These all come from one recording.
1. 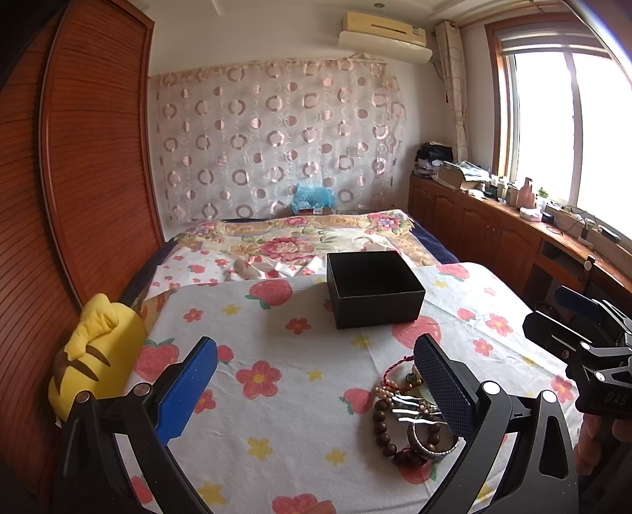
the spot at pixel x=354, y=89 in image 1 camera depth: 1.69 m
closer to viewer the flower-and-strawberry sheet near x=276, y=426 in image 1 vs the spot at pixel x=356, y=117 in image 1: The flower-and-strawberry sheet near x=276, y=426 in image 1
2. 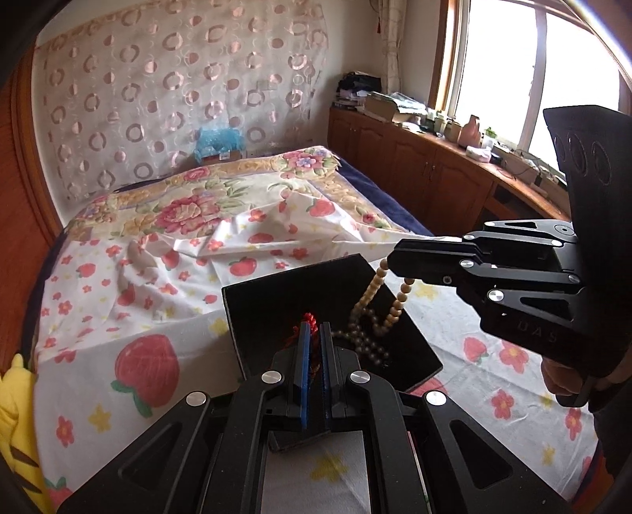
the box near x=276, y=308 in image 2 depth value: 0.21 m
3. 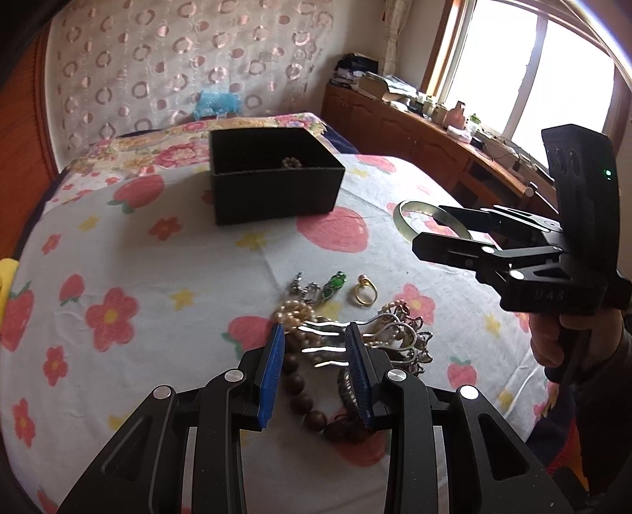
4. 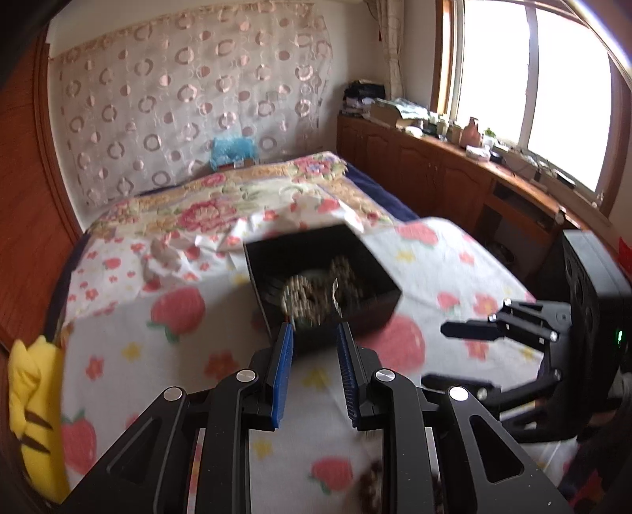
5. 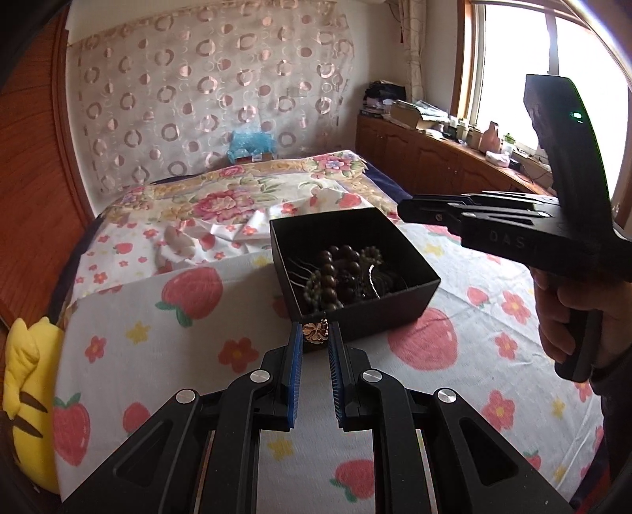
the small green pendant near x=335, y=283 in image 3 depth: 0.20 m
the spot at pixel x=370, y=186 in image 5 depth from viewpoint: 1.12 m
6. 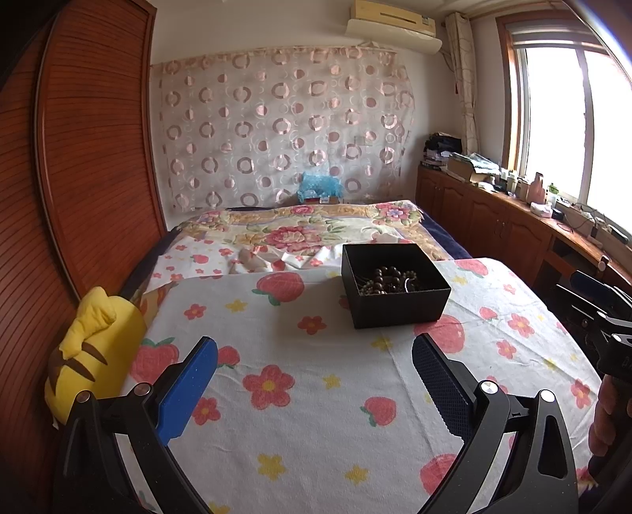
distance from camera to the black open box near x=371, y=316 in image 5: 0.19 m
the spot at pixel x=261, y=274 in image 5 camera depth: 0.27 m
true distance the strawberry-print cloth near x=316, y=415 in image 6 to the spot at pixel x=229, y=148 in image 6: 2.09 m
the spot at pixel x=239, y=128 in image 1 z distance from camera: 1.74 m
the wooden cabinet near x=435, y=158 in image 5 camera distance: 1.32 m
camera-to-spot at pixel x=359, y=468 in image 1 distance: 0.17 m
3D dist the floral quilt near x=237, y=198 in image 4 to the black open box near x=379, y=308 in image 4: 1.01 m
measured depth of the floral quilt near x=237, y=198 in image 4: 1.05 m
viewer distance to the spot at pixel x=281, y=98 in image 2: 1.54 m
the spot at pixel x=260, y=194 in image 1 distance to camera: 2.06 m
